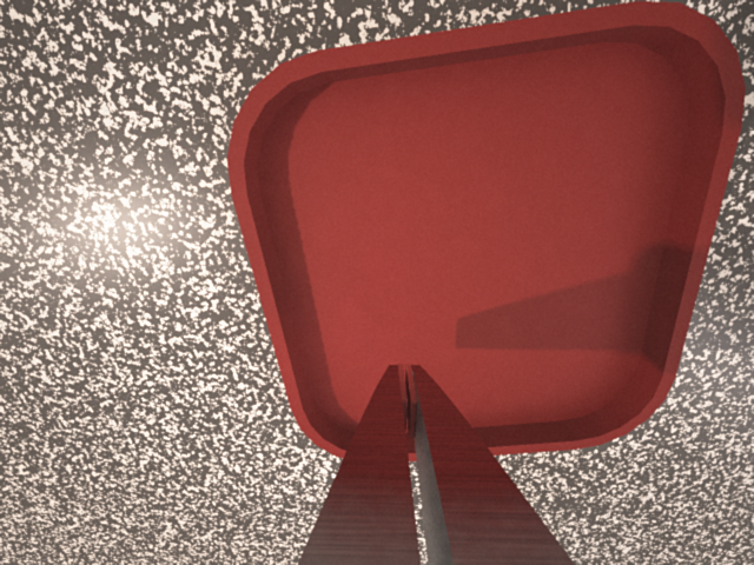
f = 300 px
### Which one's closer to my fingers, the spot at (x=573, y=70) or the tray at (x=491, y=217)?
The tray.

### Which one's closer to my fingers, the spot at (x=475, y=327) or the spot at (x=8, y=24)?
The spot at (x=475, y=327).

